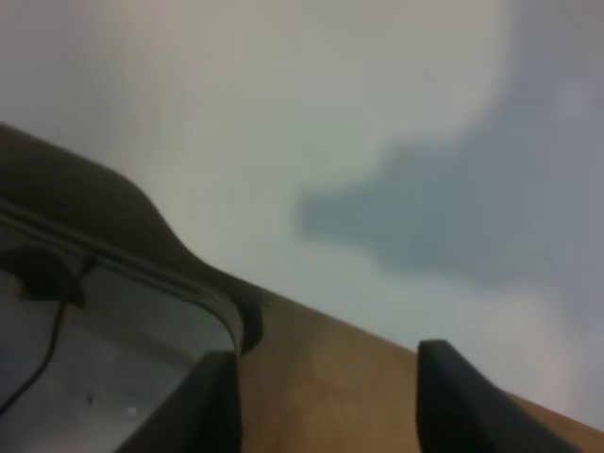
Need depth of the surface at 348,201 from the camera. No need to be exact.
About 300 millimeters

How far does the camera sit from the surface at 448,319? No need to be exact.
About 309 millimeters

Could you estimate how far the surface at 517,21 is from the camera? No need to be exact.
About 284 millimeters

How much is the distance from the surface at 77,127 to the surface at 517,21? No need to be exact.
About 225 millimeters

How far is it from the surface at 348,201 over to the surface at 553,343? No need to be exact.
About 134 millimeters

